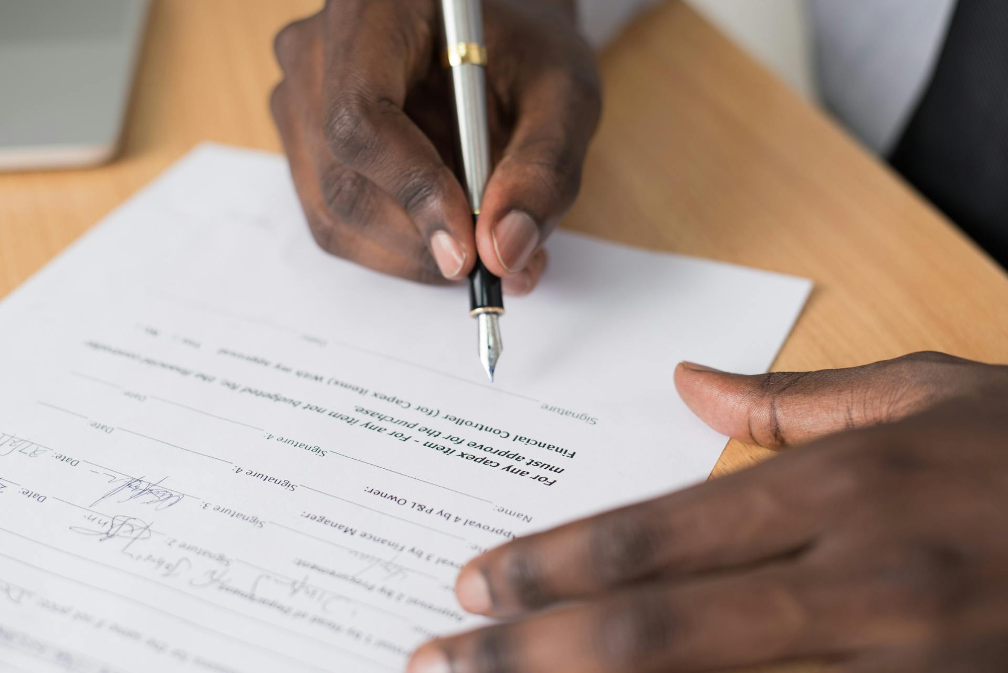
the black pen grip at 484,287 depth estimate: 36 centimeters
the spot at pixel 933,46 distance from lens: 52 centimeters
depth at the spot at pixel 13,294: 39 centimeters
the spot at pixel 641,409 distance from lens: 35 centimeters
